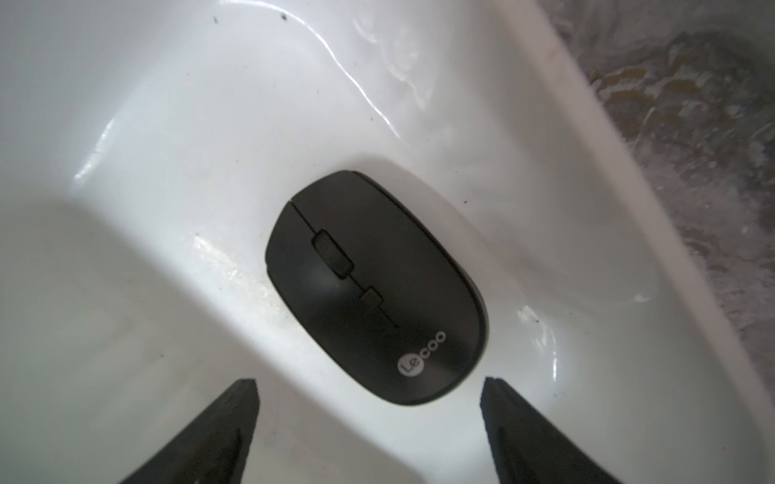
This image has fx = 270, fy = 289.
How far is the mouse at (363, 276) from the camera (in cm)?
10.0
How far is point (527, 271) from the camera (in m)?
0.126
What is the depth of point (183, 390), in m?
0.111
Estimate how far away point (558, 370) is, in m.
0.140
